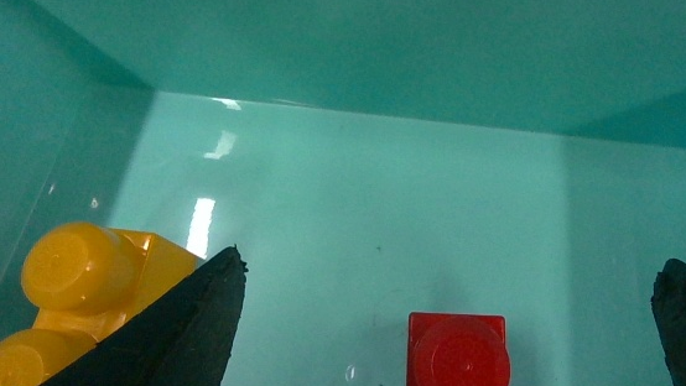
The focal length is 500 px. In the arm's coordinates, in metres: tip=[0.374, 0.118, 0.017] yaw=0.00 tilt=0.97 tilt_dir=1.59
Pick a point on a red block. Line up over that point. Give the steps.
Red block: at (458, 359)
Where the gripper would land: (436, 308)
Error right in the image ≈ 0.005 m
Error up in the image ≈ -0.014 m
Image right, in the arm's axes = (cos(yaw), sin(yaw)) = (cos(0.00), sin(0.00)) = (1.000, 0.000)
Image up, in the arm's axes = (-sin(yaw), cos(yaw)) = (0.000, 1.000)
Move = error right * image right + error up * image up = 0.005 * (1.000, 0.000) + (-0.014) * (0.000, 1.000) = (0.005, -0.014) m
Goal = tip + move = (0.374, 0.118) + (0.005, -0.014) = (0.379, 0.104) m
Length of the move = sqrt(0.005^2 + (-0.014)^2) = 0.015 m
Already lined up (within 0.02 m)? 0.015 < 0.02, so yes
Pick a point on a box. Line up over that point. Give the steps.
Box: at (427, 119)
Where the gripper would land: (436, 308)
Error right in the image ≈ -0.002 m
Error up in the image ≈ 0.092 m
Image right, in the arm's axes = (cos(yaw), sin(yaw)) = (cos(0.00), sin(0.00)) = (1.000, 0.000)
Image up, in the arm's axes = (-sin(yaw), cos(yaw)) = (0.000, 1.000)
Move = error right * image right + error up * image up = -0.002 * (1.000, 0.000) + 0.092 * (0.000, 1.000) = (-0.002, 0.092) m
Goal = tip + move = (0.374, 0.118) + (-0.002, 0.092) = (0.372, 0.210) m
Length of the move = sqrt((-0.002)^2 + 0.092^2) = 0.092 m
Already lined up (within 0.02 m)? 0.092 >= 0.02, so no
